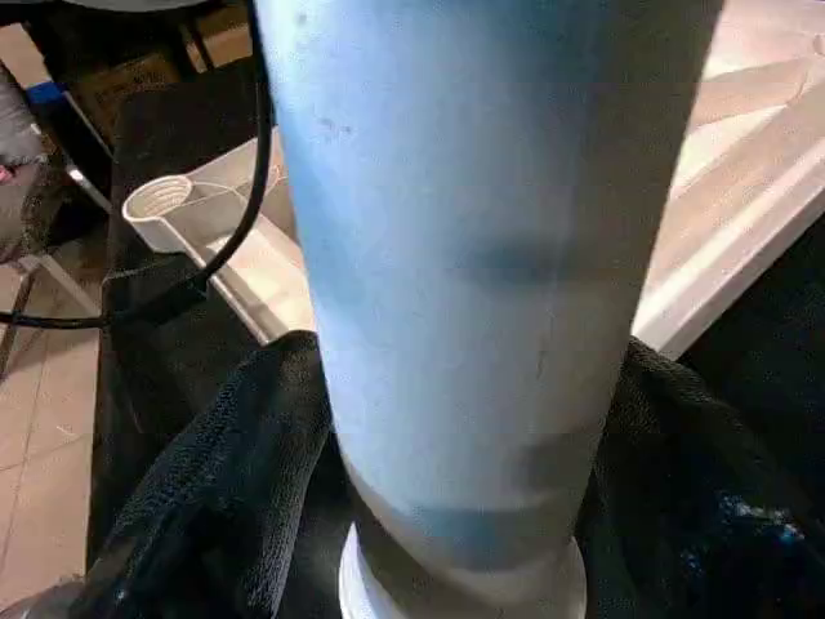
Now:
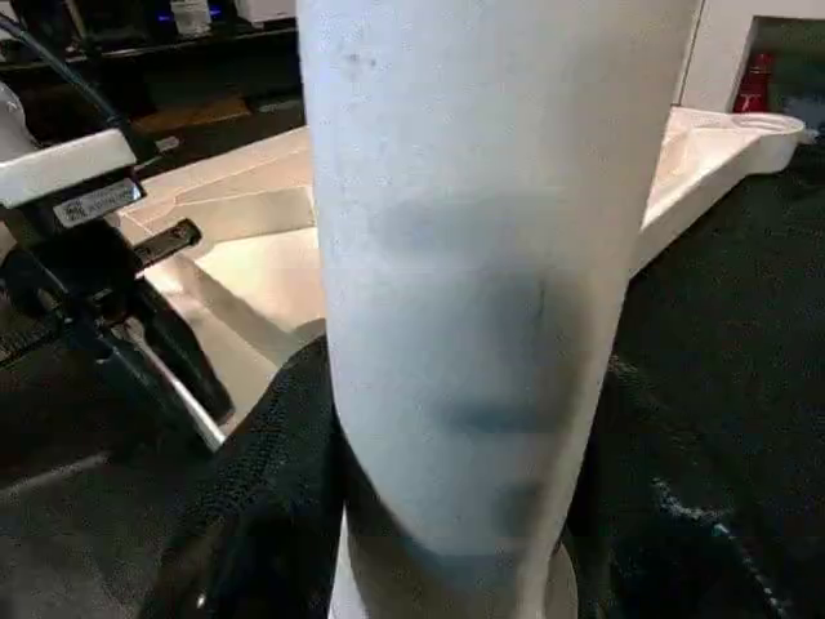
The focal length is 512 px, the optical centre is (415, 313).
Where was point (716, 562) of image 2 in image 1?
on the gripper
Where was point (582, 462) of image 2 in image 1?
on the gripper
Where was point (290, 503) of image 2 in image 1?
on the gripper
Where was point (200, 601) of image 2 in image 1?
on the gripper
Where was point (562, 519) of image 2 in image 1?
on the gripper
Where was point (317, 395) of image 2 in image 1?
on the gripper
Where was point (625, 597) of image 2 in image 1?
on the gripper
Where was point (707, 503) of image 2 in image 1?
on the gripper
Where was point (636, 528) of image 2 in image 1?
on the gripper
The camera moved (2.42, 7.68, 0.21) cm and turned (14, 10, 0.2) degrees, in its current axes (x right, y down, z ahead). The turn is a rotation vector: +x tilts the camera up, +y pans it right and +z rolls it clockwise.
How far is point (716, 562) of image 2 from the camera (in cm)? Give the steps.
Same point in image 1: it moves with the camera, so can't triangulate
Depth ≈ 5.8 cm
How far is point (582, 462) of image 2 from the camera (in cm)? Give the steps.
Same point in image 1: it moves with the camera, so can't triangulate
Depth ≈ 8.0 cm
